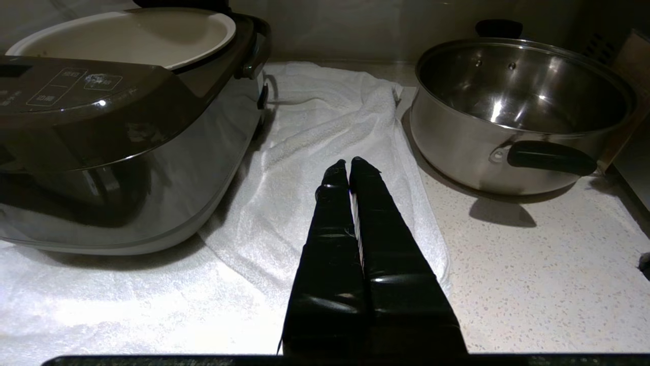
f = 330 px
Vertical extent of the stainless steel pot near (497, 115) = 12 cm.
